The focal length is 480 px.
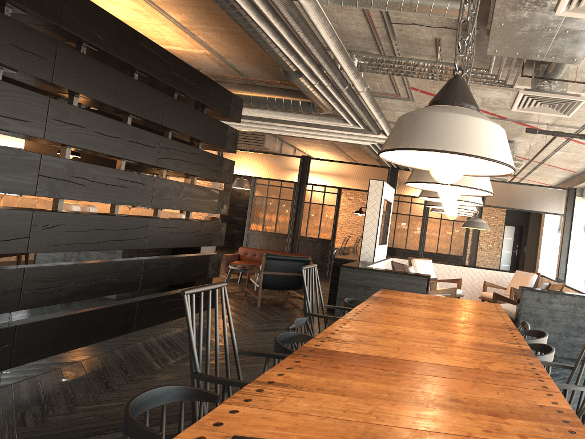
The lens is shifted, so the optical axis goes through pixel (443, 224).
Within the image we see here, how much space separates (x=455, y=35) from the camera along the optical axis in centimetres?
410

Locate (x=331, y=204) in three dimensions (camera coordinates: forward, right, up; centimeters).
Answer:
(1156, -273, 48)

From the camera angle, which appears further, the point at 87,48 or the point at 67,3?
the point at 87,48

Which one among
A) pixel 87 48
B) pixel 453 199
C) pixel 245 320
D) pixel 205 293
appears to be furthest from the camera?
pixel 245 320

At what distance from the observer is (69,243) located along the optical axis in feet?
11.6

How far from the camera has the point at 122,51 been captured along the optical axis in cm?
381

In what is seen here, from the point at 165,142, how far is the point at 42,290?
1.71 meters

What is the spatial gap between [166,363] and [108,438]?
1.45m

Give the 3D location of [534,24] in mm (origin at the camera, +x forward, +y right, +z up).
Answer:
(3218, 613, 1350)

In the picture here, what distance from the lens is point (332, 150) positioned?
37.8 feet

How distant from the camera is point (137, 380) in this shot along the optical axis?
3598 mm

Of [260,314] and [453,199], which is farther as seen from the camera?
[260,314]

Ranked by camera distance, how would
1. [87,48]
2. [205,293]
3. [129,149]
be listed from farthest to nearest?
[205,293] > [129,149] > [87,48]

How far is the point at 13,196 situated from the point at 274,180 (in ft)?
22.0

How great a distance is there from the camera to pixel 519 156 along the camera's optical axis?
30.6ft

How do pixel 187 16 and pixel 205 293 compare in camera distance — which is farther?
pixel 205 293

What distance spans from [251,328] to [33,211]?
2.82 m

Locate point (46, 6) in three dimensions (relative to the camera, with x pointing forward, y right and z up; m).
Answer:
(3.10, -2.59, 1.42)

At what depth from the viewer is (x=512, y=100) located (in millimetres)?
5782

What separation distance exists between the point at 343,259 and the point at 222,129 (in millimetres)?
2709

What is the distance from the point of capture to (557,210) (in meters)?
10.4

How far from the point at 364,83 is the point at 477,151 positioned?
389cm

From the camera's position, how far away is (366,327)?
274cm
